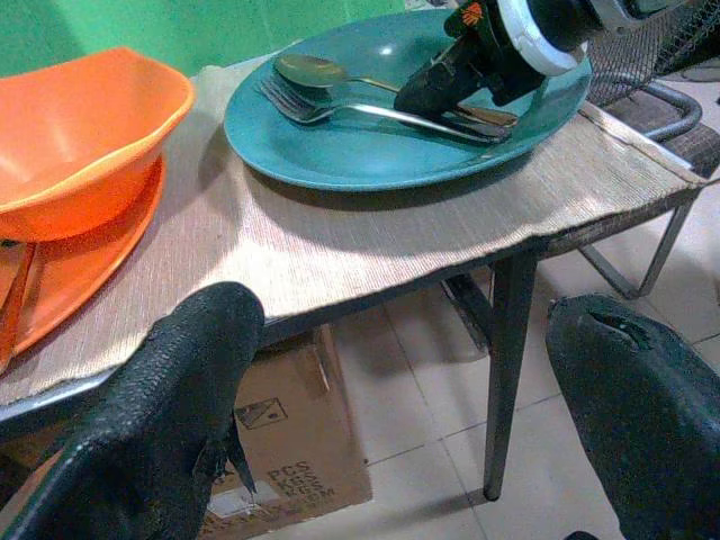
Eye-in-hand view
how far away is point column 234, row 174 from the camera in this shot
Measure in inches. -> Relative to the camera, point column 234, row 174 sits at a depth of 11.6 in.
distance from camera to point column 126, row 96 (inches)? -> The z-distance from the camera to point column 126, row 96 is 11.7 in.
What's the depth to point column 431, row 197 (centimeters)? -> Point column 431, row 197 sits 25.0 cm from the camera.
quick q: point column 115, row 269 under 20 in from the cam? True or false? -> true
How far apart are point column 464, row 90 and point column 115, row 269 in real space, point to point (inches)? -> The distance of point column 464, row 90 from point column 115, row 269 is about 8.3 in.
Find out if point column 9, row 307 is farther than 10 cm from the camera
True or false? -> true
